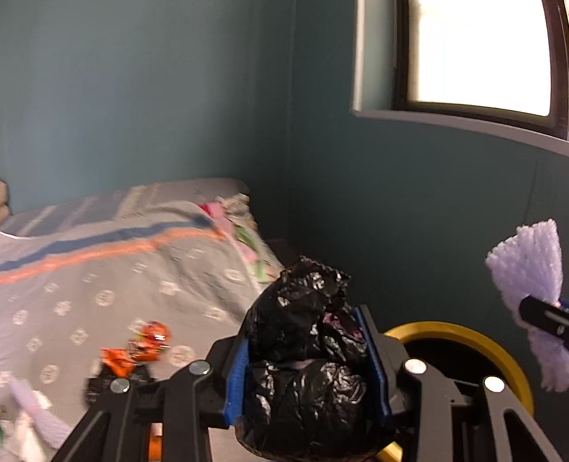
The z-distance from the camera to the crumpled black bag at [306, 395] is 75mm.
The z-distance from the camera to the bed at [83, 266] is 609mm.
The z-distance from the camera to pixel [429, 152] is 557mm.
